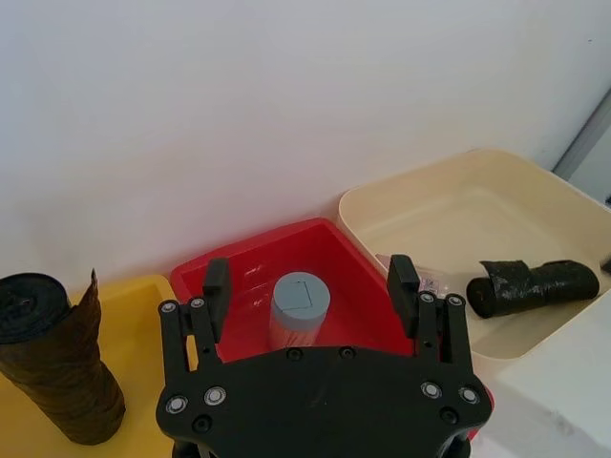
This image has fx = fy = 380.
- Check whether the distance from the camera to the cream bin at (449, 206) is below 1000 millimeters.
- Yes
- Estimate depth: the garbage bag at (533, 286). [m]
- 0.449 meters
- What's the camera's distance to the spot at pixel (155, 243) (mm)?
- 349 millimeters
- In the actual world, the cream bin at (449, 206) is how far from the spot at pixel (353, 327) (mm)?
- 306 millimeters
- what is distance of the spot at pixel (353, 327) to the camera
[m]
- 0.409 meters
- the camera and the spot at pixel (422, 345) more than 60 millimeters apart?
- Yes
